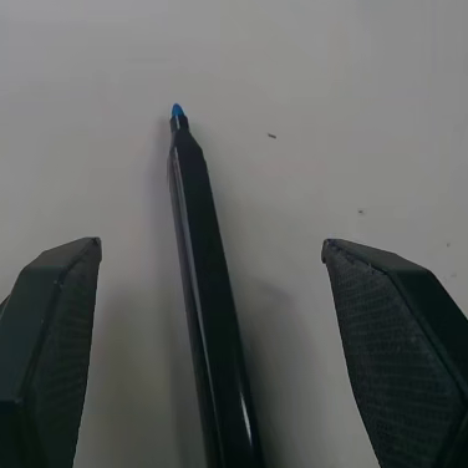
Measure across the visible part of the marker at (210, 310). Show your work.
Actual span ≈ 1.0 cm
Edges: (186, 315), (234, 307)
Span in pixels = √((234 − 186)² + (315 − 307)²) = 49 px
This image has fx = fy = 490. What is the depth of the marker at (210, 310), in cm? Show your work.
Depth = focal length × actual span ÷ span in pixels = 490 × 1.0 ÷ 49 = 10.0 cm
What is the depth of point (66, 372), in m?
0.078
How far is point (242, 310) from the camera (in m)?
0.110
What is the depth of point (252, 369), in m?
0.103
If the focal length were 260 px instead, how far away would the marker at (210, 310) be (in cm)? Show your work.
Depth = focal length × actual span ÷ span in pixels = 260 × 1.0 ÷ 49 = 5.3 cm
